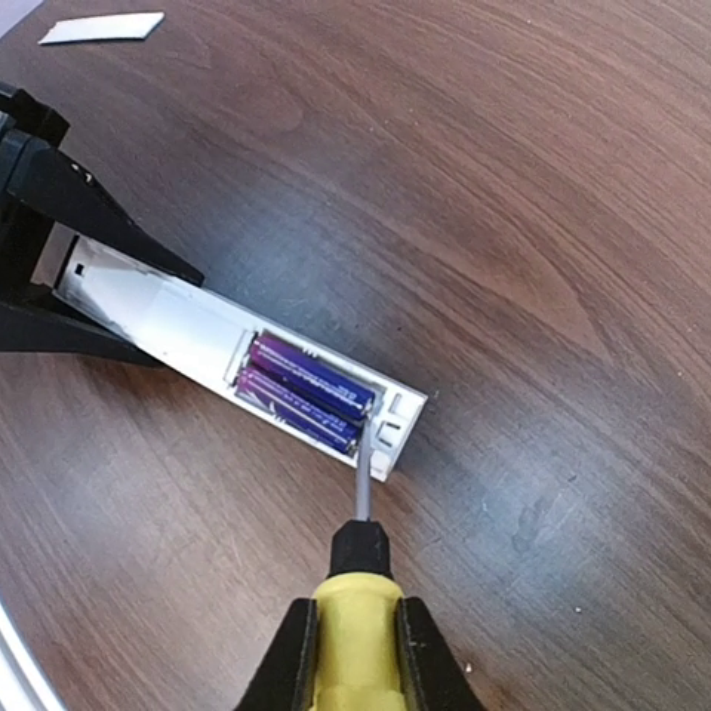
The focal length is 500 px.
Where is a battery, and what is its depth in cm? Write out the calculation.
Location: (299, 371)
Edge pixels: (251, 345), (369, 411)
Size in pixels = √((369 - 251)² + (411 - 345)²) = 135 px
Physical size ≈ 4.4 cm
Distance = focal length · physical size / size in pixels = 500 · 4.4 / 135 = 16.3 cm
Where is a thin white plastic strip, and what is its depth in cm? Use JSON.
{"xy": [131, 25], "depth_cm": 30.7}
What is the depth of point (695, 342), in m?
0.164
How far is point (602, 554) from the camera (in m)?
0.149
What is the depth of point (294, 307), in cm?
20.0
